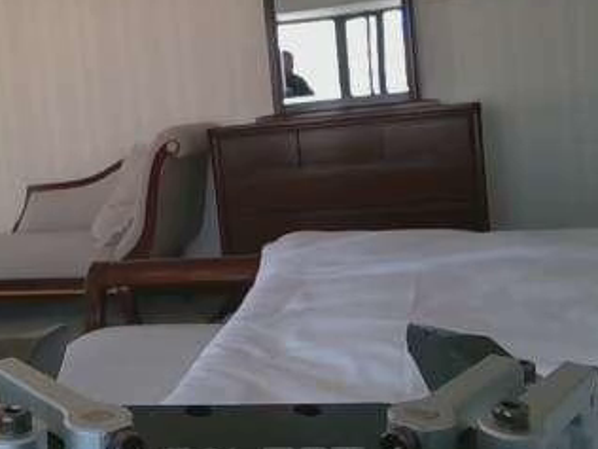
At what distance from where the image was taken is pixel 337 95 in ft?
11.947

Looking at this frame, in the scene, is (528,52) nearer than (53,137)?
Yes

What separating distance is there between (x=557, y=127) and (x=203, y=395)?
3.031m

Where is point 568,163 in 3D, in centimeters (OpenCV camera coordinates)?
(121.6, -28.5, 357.6)

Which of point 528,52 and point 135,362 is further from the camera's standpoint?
point 528,52

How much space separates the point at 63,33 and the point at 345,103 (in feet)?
5.126

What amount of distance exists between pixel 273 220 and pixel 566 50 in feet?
5.035

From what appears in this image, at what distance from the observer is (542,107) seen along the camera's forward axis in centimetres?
355.3

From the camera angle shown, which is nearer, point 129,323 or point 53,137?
point 129,323

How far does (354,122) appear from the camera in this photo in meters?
3.211

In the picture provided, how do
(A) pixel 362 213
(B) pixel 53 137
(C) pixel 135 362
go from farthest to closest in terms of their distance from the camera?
(B) pixel 53 137, (A) pixel 362 213, (C) pixel 135 362

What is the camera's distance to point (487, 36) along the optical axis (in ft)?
11.591

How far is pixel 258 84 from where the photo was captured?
12.232 feet

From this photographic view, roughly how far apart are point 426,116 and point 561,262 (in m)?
1.896

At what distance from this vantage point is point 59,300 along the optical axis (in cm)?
388.7

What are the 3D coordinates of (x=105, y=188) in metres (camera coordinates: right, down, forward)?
(-1.015, -0.187, 3.803)

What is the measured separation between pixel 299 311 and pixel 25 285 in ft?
8.085

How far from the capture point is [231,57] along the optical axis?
3.725 m

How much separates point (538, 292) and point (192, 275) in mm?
907

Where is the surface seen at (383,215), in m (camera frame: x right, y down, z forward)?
(0.348, -0.046, 3.261)

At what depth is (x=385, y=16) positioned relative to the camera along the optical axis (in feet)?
11.614

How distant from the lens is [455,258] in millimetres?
1429

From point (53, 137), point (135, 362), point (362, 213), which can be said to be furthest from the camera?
point (53, 137)
